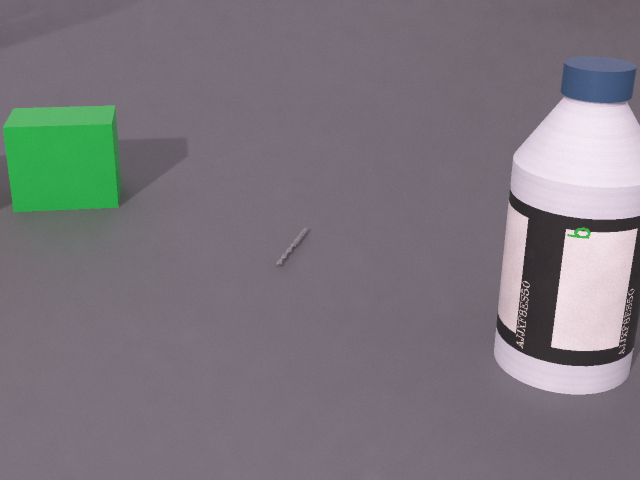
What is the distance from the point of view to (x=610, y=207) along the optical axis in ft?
1.26

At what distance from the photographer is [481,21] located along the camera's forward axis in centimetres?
129.2

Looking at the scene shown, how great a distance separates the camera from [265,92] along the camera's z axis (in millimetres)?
917

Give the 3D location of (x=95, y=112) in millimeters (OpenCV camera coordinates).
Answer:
(-153, -87, 630)

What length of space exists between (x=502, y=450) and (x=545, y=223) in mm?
98

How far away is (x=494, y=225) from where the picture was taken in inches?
23.87

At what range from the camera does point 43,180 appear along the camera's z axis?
2.010 ft

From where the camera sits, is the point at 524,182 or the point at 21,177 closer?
the point at 524,182

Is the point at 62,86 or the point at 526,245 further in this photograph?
the point at 62,86

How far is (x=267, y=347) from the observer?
45.8 cm

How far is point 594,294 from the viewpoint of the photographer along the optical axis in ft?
1.32

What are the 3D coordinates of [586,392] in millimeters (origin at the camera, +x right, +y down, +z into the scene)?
(122, 70, 422)

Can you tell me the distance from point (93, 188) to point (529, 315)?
0.33m

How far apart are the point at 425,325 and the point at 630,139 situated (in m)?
0.15

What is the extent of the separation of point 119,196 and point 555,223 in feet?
1.14

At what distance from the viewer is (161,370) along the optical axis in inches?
17.20

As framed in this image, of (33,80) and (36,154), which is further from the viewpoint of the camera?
(33,80)
